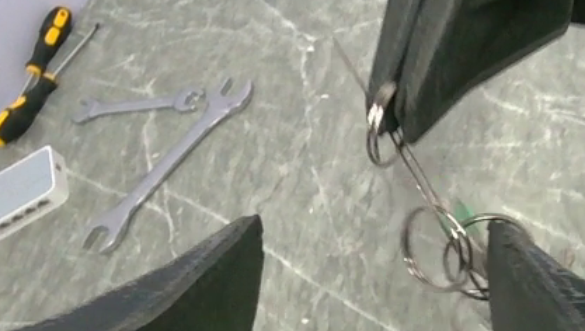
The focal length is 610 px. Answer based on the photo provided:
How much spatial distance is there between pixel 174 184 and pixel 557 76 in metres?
0.377

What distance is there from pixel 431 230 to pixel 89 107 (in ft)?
1.484

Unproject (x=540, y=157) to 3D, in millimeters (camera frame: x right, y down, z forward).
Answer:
(201, -6, 466)

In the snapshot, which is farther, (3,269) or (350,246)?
(3,269)

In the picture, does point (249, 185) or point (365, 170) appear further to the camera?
point (249, 185)

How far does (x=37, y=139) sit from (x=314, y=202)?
0.381m

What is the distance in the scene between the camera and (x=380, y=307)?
45.6cm

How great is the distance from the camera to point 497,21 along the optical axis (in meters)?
0.162

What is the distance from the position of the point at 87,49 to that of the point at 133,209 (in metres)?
0.296

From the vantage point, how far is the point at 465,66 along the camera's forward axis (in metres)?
0.153

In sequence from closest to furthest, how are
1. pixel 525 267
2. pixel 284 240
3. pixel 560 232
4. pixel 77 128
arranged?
pixel 525 267, pixel 560 232, pixel 284 240, pixel 77 128

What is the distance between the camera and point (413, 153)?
1.707 ft

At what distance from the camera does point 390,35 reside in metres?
0.146

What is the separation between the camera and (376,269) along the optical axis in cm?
47.5

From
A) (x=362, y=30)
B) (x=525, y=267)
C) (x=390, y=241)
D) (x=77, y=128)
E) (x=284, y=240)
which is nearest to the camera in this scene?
(x=525, y=267)

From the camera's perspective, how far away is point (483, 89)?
1.733 ft

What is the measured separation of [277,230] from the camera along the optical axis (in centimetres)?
53.7

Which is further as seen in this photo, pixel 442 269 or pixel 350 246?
pixel 350 246

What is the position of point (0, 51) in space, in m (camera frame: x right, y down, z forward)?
(-0.347, -0.139, 0.799)

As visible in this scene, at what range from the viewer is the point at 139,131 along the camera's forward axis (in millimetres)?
688

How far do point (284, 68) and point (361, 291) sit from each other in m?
0.277

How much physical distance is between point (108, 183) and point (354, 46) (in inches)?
11.35

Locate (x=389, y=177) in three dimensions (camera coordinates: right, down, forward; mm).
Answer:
(84, 10, 518)
